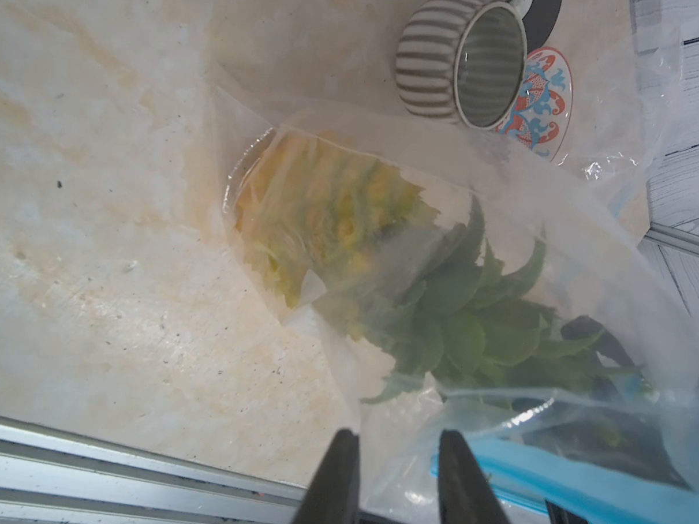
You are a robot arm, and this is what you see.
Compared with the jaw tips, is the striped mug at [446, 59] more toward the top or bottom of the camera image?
Top
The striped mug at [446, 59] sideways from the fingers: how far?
4.1cm right
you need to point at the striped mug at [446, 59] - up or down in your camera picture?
Up
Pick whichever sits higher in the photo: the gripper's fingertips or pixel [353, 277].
Pixel [353, 277]
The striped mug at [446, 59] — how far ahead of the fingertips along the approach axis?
23.1cm
